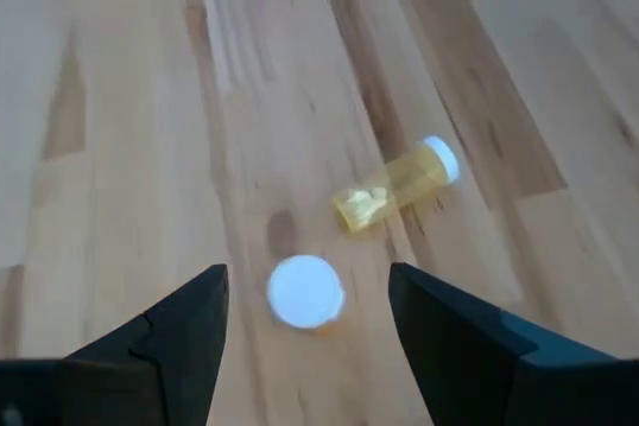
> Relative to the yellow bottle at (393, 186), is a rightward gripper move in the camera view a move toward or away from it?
toward
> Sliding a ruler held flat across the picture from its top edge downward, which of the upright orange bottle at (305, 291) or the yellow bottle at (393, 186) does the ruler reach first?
the yellow bottle
